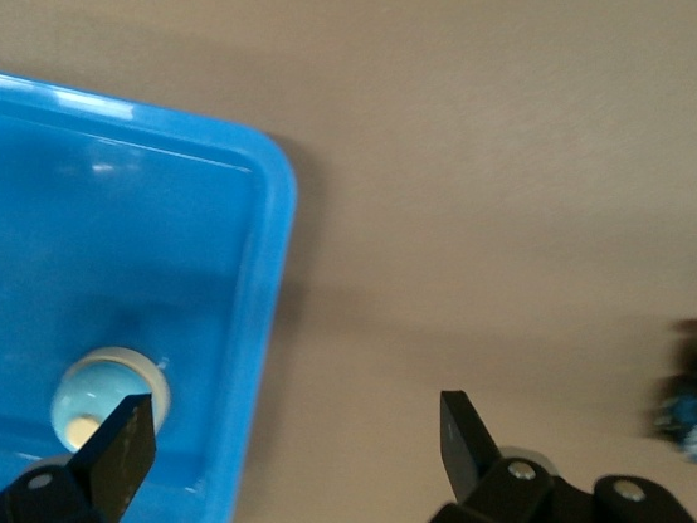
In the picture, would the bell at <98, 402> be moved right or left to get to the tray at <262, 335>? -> right
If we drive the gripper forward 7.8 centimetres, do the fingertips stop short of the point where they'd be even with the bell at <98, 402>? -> yes
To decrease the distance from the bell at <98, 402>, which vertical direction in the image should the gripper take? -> down
